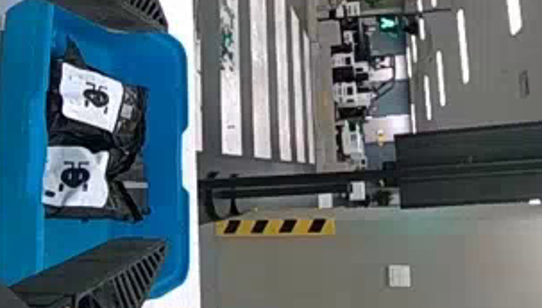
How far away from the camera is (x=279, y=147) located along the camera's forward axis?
14.581 ft

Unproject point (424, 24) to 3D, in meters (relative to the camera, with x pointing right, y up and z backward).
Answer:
(2.894, 2.441, -6.931)

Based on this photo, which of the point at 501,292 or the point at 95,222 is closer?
the point at 95,222

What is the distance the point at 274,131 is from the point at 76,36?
12.420ft

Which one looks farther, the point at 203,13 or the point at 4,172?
the point at 203,13

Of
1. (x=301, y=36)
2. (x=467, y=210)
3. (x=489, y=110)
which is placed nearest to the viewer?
(x=467, y=210)

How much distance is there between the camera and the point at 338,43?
7.35 metres

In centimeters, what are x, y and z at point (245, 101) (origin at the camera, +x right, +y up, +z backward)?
(-20.8, 46.2, -338.6)

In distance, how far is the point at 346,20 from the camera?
7.11m

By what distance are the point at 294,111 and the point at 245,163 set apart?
7.127 feet

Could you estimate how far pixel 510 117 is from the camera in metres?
4.45

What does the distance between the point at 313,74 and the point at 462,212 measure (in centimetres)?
513.1

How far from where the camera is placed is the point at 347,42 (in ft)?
24.26

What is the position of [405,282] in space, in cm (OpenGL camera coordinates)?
(80.5, -76.4, -229.5)

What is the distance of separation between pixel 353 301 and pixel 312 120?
4.55 meters

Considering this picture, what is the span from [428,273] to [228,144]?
1629 millimetres

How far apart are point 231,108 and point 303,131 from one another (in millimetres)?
2955

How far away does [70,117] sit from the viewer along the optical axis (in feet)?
1.19

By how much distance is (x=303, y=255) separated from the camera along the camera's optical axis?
2.47 m

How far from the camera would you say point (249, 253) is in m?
2.57

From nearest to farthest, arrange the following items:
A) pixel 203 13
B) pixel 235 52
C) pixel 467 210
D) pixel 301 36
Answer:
pixel 467 210 → pixel 203 13 → pixel 235 52 → pixel 301 36

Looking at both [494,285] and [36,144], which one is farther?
[494,285]

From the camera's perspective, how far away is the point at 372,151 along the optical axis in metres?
7.60
